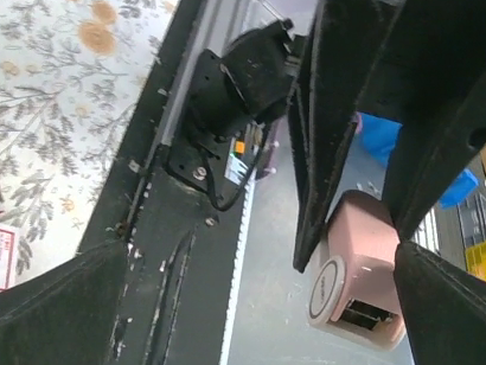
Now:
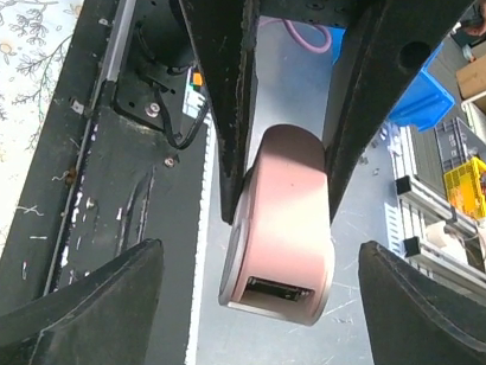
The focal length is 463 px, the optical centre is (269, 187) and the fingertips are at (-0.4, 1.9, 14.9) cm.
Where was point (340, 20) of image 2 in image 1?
[398, 114]
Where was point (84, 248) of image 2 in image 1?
[130, 295]
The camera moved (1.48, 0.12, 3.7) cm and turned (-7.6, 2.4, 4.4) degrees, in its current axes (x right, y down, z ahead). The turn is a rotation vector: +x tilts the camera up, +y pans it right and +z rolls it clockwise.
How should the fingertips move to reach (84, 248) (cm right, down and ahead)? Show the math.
Match in image 1: (130, 295)
Lens distortion: small
With the camera's turn undone = (130, 295) rotated by (7.6, -2.4, -4.4) degrees = (118, 244)
Parallax in x = 118 − 84 = 34 px
Pixels from centre = 118 − 269 = -151 px
Depth = (focal length × move right − pixels from centre × move ahead) / parallax = (463 × 1.48 − (-151) × 3.7) / 34 = (685.24 − (-558.7)) / 34 = 1243.94 / 34 = 36.6 cm
Right of the camera = (x − centre x) × depth / focal length = (84 − 269) × 36.6 / 463 = -14.6 cm
Down from the camera = (y − centre y) × depth / focal length = (248 − 187) × 36.6 / 463 = 4.8 cm
Offset = (right, down, depth) − fingertips = (-14.6, 4.8, 36.6) − (-0.4, 1.9, 14.9) = (-14.2, 2.9, 21.7) cm
Would the fingertips close on that exact spot? no
